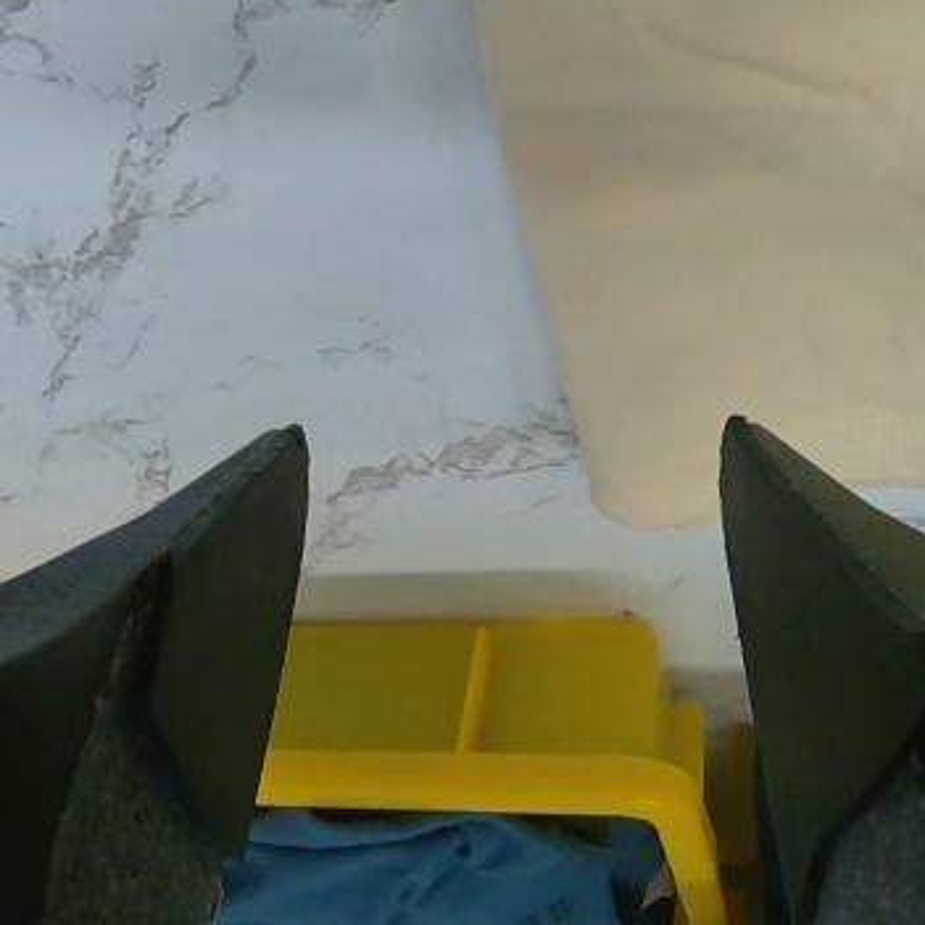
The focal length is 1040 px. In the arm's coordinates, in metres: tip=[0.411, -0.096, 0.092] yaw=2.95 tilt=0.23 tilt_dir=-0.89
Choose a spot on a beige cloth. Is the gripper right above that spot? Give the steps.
Beige cloth: pixel (913, 9)
Spot straight below the gripper: (580, 160)
Gap right in the image ≈ 0.056 m
Gap up in the image ≈ 0.034 m
Image right, in the arm's axes = (cos(yaw), sin(yaw)) = (cos(2.95), sin(2.95)) = (-0.982, 0.190)
Image up, in the arm's axes = (-sin(yaw), cos(yaw)) = (-0.190, -0.982)
Move = gap right × image right + gap up × image up = 0.056 × (-0.982, 0.190) + 0.034 × (-0.190, -0.982) = (-0.061, -0.023) m
Target = tip + move = (0.411, -0.096) + (-0.061, -0.023) = (0.350, -0.119) m
Distance to move = √((-0.061)² + (-0.023)²) = 0.065 m
Lined up (within 0.02 m)? 0.065 ≥ 0.02, so no
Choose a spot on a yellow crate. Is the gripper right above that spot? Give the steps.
Yellow crate: pixel (404, 715)
Spot straight below the gripper: (580, 160)
Gap right in the image ≈ -0.041 m
Gap up in the image ≈ -0.169 m
Image right, in the arm's axes = (cos(yaw), sin(yaw)) = (cos(2.95), sin(2.95)) = (-0.982, 0.190)
Image up, in the arm's axes = (-sin(yaw), cos(yaw)) = (-0.190, -0.982)
Move = gap right × image right + gap up × image up = -0.041 × (-0.982, 0.190) + (-0.169) × (-0.190, -0.982) = (0.072, 0.158) m
Target = tip + move = (0.411, -0.096) + (0.072, 0.158) = (0.483, 0.062) m
Distance to move = √(0.072² + 0.158²) = 0.174 m
Lined up (within 0.02 m)? 0.174 ≥ 0.02, so no
